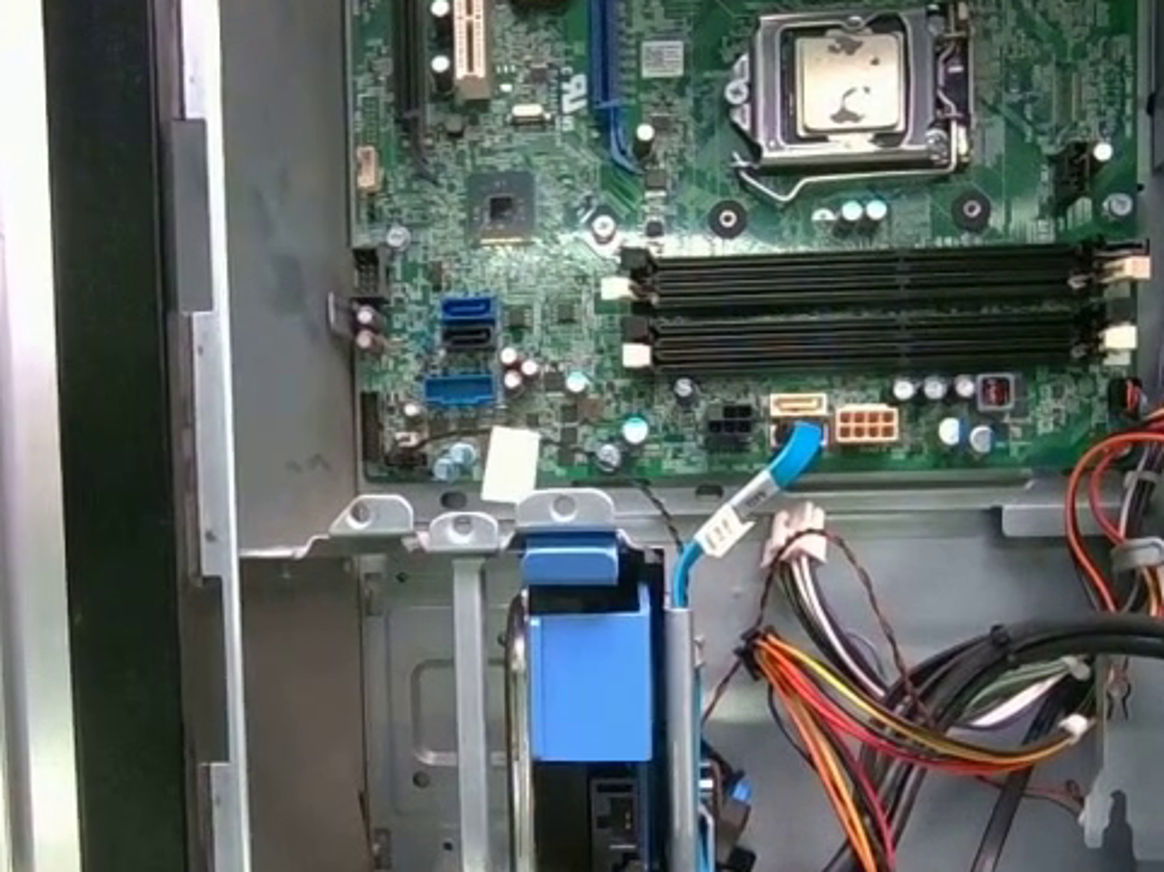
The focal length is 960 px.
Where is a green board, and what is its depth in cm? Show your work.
Position in the image: (1054, 49)
Endpoints: (356, 234), (1136, 234)
Size in the image = 1136 - 356 = 780 px
Physical size ≈ 24.7 cm
Distance from the camera = focal length × physical size / size in the image = 960 × 24.7 / 780 = 30.4 cm
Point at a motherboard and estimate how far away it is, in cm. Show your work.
Position in the image: (672, 223)
Endpoints: (353, 234), (1136, 234)
Size in the image = 1136 - 353 = 783 px
Physical size ≈ 24.7 cm
Distance from the camera = focal length × physical size / size in the image = 960 × 24.7 / 783 = 30.3 cm
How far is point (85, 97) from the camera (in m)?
0.15
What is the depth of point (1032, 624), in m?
0.26
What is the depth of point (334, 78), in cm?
30.6
